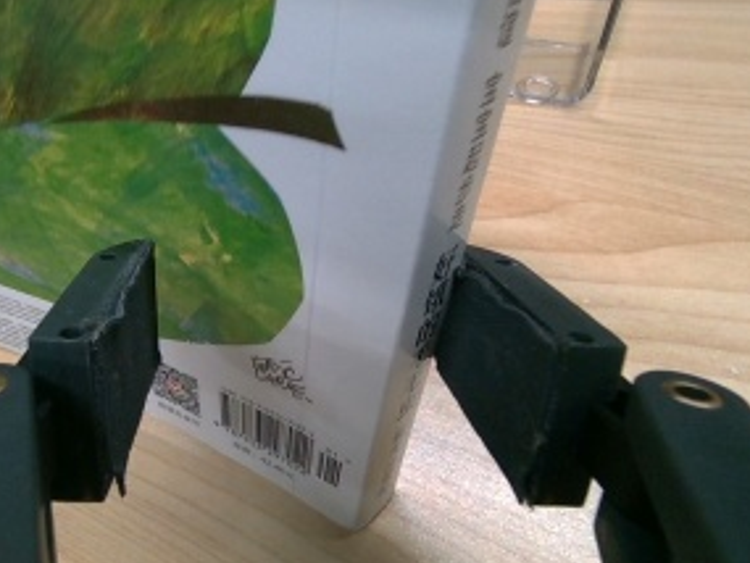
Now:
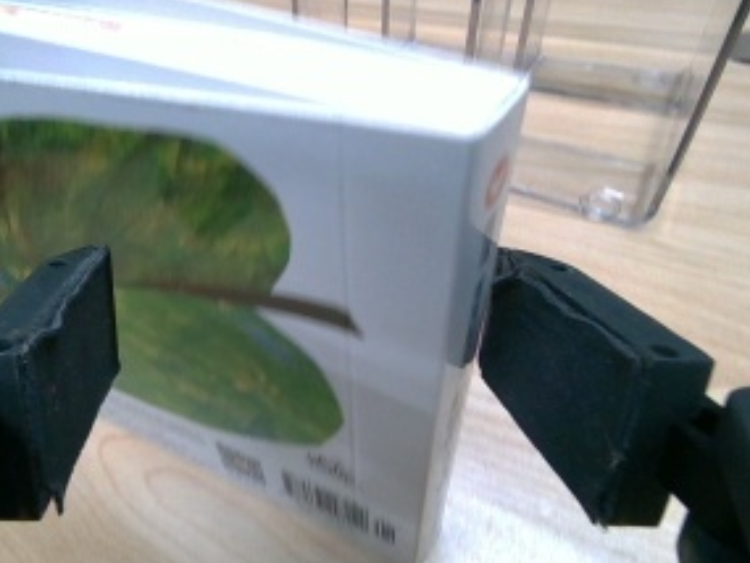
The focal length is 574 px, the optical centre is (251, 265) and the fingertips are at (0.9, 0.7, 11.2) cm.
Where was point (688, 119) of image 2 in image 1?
[611, 1]
